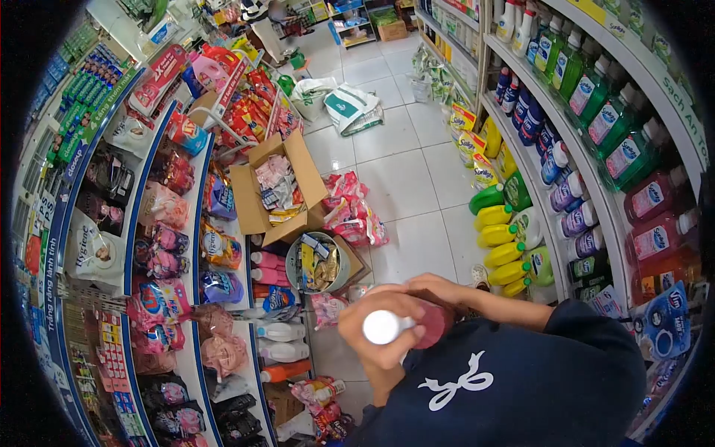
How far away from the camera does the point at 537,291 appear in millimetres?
961

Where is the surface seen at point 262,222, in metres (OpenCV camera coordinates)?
(-0.495, -0.009, 1.030)

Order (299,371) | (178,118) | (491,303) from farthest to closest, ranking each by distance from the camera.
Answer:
(299,371), (178,118), (491,303)

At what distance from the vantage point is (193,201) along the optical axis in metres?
0.822

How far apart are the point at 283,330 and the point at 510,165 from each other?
1.603m

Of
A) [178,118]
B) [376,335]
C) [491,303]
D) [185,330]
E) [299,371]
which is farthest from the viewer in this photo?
[299,371]

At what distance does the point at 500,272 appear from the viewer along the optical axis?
1040 millimetres

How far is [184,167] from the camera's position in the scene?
80.9cm

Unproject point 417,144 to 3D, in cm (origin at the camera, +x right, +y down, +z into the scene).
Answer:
(38.2, -59.5, 160.6)

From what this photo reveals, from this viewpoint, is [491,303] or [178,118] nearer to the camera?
[491,303]

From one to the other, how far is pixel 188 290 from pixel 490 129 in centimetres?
173.2

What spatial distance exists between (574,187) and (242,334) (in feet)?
5.188

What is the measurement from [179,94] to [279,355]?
2135 mm

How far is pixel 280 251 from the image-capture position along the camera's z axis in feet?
3.924

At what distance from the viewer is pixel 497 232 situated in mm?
1039

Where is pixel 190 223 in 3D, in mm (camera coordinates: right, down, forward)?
(-759, -3, 786)

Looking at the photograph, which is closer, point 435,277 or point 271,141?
point 435,277

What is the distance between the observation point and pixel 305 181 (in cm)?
102.0

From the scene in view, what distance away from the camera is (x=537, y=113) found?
0.701 m

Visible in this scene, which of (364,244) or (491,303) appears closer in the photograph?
(491,303)

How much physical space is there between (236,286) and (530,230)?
1500mm

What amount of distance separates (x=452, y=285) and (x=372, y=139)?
1.534 meters

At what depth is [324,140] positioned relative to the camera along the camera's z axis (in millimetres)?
1809
